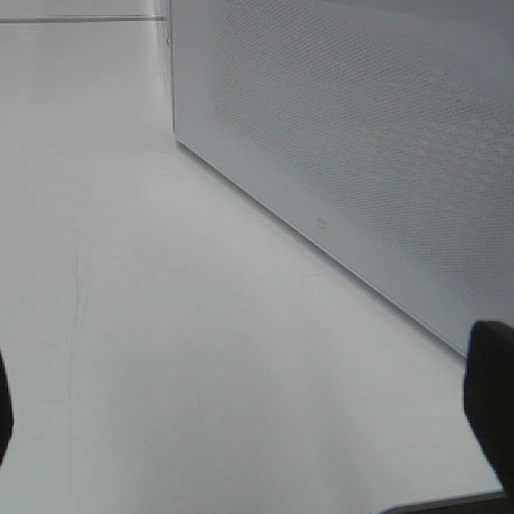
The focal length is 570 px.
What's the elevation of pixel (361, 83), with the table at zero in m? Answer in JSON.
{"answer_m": 0.163}
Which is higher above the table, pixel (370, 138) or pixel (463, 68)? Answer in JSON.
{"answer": "pixel (463, 68)"}
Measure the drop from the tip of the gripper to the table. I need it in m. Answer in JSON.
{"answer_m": 0.248}
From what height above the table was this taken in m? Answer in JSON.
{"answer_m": 0.359}
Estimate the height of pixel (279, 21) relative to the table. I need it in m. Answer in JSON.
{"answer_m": 0.172}
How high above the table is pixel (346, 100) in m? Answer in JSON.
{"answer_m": 0.146}
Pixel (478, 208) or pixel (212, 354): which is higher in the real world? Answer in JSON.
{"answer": "pixel (478, 208)"}
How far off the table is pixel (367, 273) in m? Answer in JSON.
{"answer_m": 0.015}
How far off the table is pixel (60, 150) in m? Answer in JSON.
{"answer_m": 0.000}
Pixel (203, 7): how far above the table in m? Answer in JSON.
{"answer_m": 0.151}
